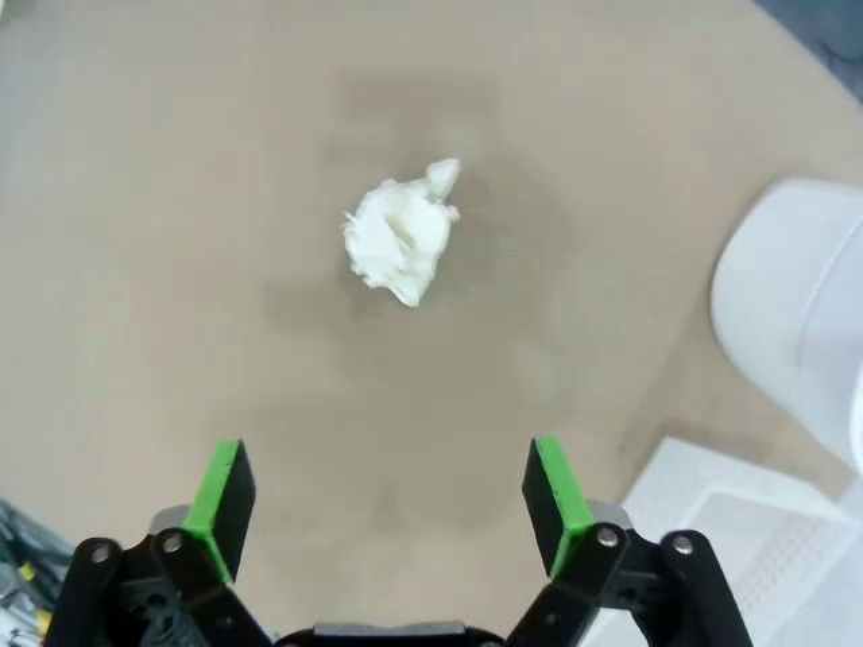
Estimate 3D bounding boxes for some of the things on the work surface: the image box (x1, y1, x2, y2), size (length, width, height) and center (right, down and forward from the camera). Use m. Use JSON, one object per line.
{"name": "crumpled white tissue", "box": [344, 158, 460, 307], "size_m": [0.077, 0.049, 0.028], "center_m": [-0.016, -0.050, 0.245]}

